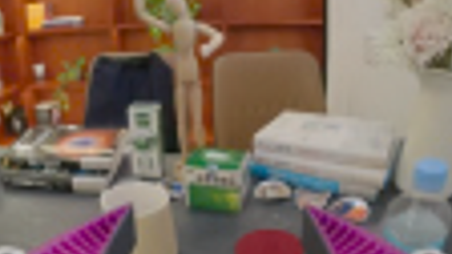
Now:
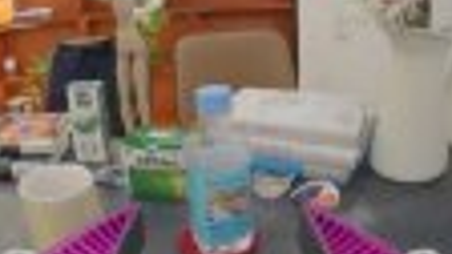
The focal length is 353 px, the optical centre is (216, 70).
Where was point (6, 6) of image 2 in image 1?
[37, 12]
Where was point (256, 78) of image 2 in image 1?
[291, 98]
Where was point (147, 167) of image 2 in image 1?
[206, 184]
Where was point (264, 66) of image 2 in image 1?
[296, 85]
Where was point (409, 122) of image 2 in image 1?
[431, 149]
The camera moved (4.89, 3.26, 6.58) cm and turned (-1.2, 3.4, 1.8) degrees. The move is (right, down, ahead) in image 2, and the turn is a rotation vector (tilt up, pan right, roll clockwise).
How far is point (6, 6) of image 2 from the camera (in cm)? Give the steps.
Same point in image 1: (37, 12)
Lens distortion: too large to triangulate
Depth by eye ≈ 223.7 cm
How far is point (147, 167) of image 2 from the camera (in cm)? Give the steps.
Same point in image 1: (206, 184)
Lens distortion: too large to triangulate
Depth by eye ≈ 43.4 cm
